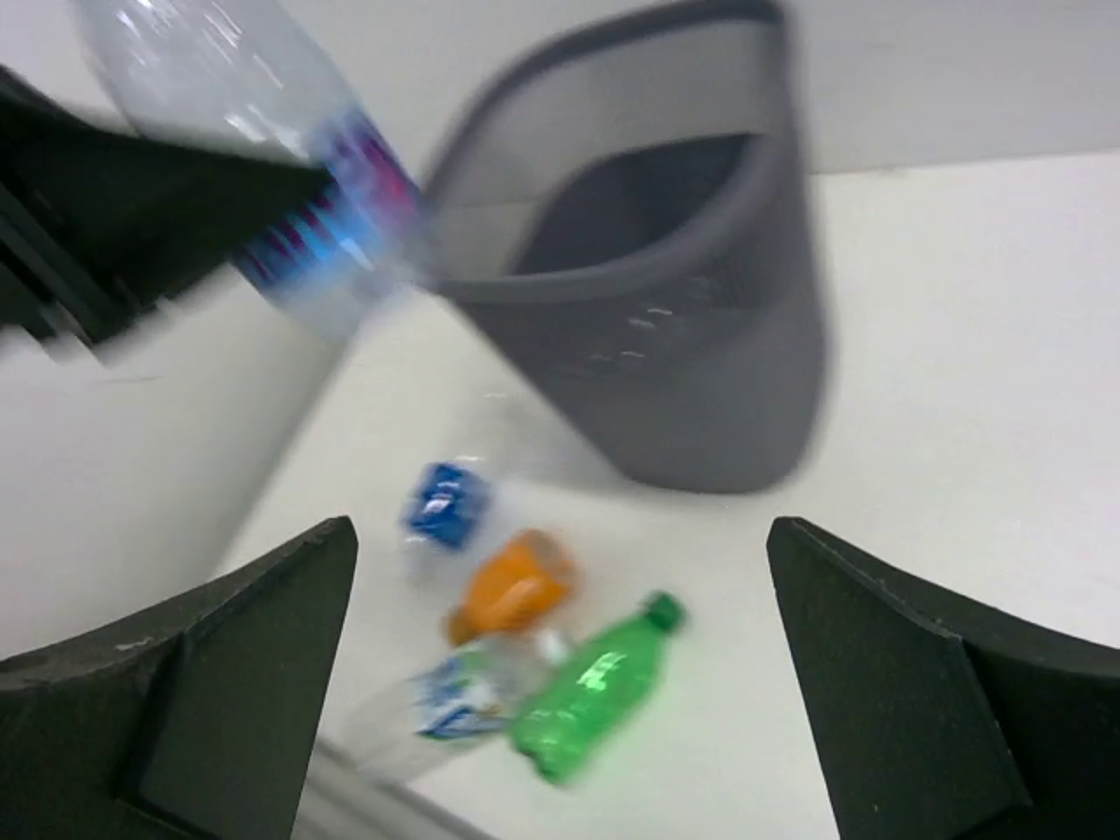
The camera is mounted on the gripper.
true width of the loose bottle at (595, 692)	5.8 centimetres
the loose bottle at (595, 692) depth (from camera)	48.9 centimetres
